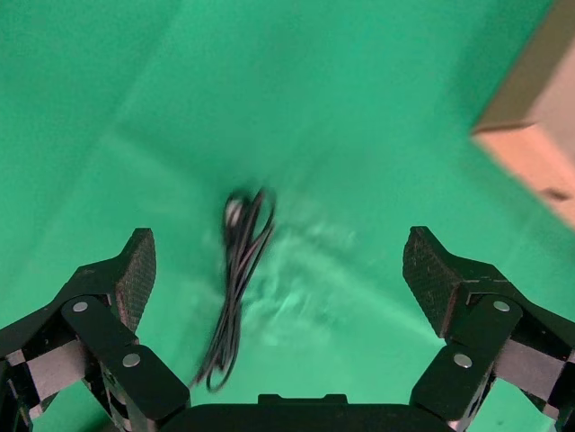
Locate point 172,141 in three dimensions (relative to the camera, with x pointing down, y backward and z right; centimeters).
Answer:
(-5.3, -27.3, -8.2)

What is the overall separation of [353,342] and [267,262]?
10.7cm

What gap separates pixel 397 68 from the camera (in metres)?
0.319

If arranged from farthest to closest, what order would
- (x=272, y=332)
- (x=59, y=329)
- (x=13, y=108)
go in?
(x=272, y=332) > (x=13, y=108) > (x=59, y=329)

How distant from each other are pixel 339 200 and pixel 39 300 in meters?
0.233

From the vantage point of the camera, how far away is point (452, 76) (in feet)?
1.099

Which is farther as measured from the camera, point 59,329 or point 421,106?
point 421,106

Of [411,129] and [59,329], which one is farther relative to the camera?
[411,129]

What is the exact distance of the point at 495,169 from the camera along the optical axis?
0.362 metres

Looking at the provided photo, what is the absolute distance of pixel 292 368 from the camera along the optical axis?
325mm

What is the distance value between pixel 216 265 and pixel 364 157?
146mm

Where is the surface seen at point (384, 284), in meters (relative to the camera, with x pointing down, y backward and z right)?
(0.059, -0.343, 0.082)

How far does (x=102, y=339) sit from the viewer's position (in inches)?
3.29

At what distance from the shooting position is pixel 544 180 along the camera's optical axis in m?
0.354

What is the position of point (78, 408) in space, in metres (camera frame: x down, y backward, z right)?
(0.141, -0.273, -0.153)

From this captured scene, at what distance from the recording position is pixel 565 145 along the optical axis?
0.375 meters

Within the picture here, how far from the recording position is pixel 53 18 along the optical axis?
239 millimetres

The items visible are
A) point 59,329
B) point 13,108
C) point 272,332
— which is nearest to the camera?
point 59,329

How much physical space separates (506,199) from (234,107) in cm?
25.9

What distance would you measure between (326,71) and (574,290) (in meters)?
0.334

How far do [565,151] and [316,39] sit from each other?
255mm

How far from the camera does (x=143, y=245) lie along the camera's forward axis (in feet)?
0.422
